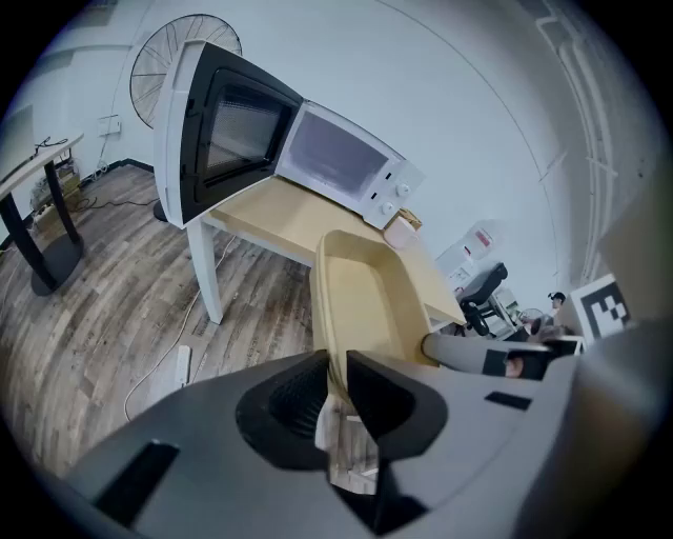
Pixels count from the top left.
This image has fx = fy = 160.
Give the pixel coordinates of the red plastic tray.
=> The camera can't see the red plastic tray from here.
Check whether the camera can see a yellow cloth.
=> No
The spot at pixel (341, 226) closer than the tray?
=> No
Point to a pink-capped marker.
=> The camera can't see the pink-capped marker from here.
